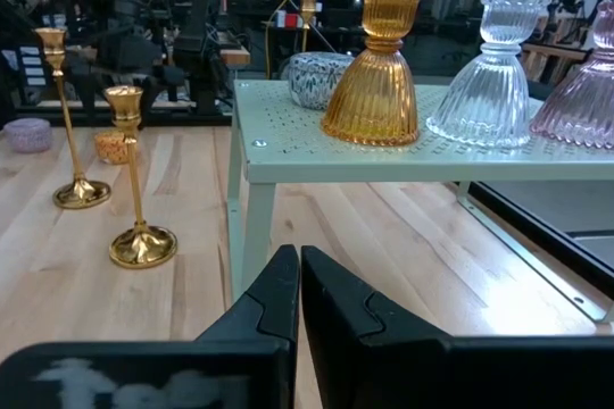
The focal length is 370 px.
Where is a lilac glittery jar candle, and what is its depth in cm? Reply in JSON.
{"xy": [26, 131], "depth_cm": 55.5}
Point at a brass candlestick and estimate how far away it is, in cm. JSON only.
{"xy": [82, 193], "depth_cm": 44.7}
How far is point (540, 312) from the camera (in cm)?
32.5
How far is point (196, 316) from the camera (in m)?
0.302
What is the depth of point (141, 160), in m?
0.567
